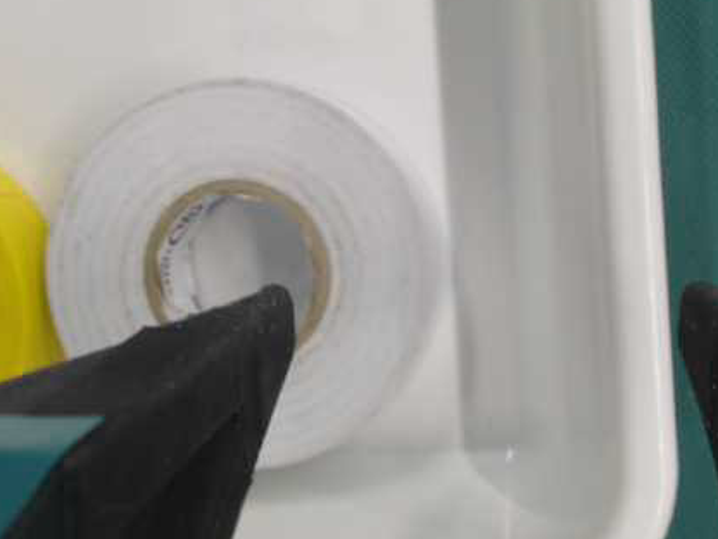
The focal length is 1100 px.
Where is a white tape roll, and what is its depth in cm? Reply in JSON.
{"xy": [225, 190], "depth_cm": 21.5}
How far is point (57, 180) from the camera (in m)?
0.23
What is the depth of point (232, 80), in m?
0.21
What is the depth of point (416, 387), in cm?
23.1
